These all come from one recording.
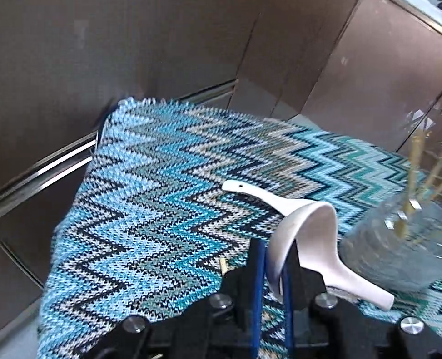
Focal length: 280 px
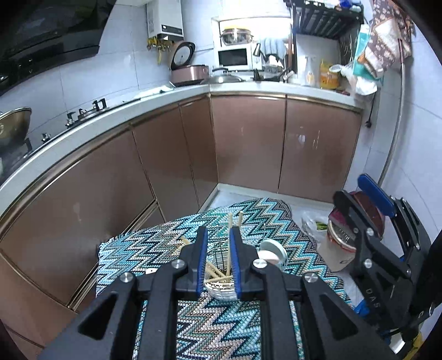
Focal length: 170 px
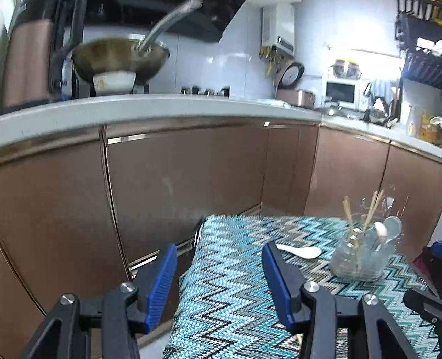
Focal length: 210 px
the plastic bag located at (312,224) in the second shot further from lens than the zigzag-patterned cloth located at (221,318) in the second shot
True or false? True
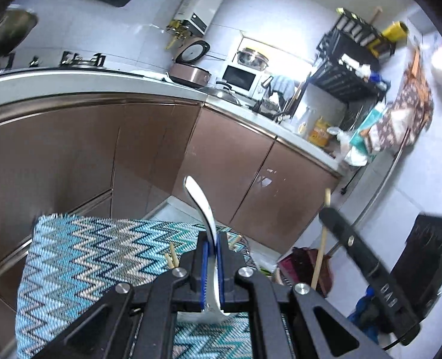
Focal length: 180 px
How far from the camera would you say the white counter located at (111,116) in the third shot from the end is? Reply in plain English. Roughly 38.8 centimeters from the viewpoint.
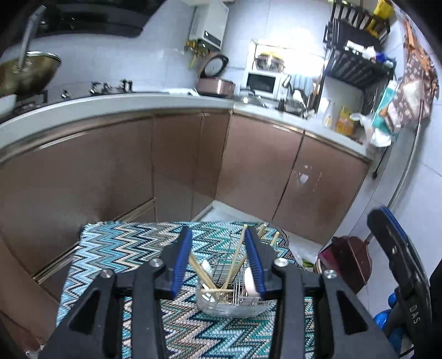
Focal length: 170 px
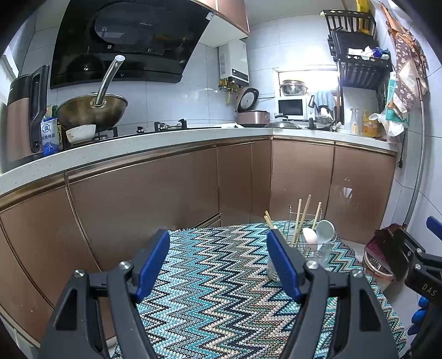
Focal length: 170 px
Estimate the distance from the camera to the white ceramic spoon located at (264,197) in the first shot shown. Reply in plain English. Around 32.7 centimeters.
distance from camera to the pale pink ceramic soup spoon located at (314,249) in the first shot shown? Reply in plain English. 14.8 centimeters.
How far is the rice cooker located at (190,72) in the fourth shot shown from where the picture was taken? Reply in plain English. The depth is 118.3 centimeters.
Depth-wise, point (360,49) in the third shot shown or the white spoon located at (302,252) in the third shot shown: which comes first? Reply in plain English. Pretty sure it's the white spoon located at (302,252) in the third shot shown.
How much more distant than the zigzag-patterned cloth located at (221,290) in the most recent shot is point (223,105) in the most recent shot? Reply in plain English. By about 116.1 centimeters.
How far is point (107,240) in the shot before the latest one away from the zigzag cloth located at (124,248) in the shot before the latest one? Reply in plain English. 5.8 centimeters
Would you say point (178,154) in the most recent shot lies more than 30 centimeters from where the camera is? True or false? True
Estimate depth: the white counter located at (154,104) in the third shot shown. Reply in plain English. 38.7 centimeters.
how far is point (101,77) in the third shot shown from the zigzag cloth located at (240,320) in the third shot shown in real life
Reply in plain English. That's roughly 57.7 centimeters.
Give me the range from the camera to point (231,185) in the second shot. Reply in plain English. Approximately 125.4 centimeters.
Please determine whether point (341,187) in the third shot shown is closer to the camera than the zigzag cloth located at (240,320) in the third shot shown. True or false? False
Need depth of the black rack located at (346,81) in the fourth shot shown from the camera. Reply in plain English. That's 78.8 centimeters.
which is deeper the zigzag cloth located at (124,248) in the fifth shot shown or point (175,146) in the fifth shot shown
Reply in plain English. I think point (175,146) in the fifth shot shown.
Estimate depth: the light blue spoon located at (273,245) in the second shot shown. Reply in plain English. It's 24.1 centimeters away.
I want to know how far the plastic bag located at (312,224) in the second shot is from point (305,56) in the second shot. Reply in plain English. Roughly 124.1 centimeters in a straight line.
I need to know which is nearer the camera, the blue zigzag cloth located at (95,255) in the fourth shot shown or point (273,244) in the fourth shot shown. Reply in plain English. The blue zigzag cloth located at (95,255) in the fourth shot shown is closest.
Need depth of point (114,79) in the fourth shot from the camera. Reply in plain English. 34.3 centimeters.
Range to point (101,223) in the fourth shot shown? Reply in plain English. Somewhere near 37.7 centimeters.
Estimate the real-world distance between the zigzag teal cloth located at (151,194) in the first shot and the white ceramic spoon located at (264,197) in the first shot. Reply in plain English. My estimate is 13.2 centimeters.
